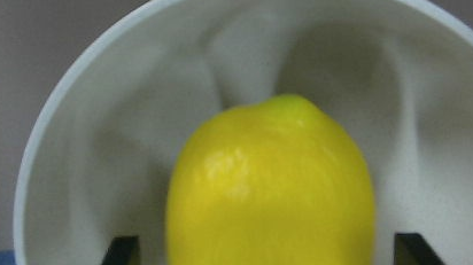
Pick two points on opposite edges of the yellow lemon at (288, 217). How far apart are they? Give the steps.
Actual span ≈ 6.5 cm
Edge pixels: (167, 217), (374, 217)
Apparent span = 374 - 167 = 207 px
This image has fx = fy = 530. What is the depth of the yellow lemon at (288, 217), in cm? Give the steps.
Depth = focal length * actual span / apparent span = 530 * 6.5 / 207 = 16.6 cm
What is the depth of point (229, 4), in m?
0.201
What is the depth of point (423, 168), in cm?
20.8
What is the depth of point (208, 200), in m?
0.155
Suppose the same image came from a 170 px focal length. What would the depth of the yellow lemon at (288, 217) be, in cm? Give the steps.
Depth = focal length * actual span / apparent span = 170 * 6.5 / 207 = 5.3 cm
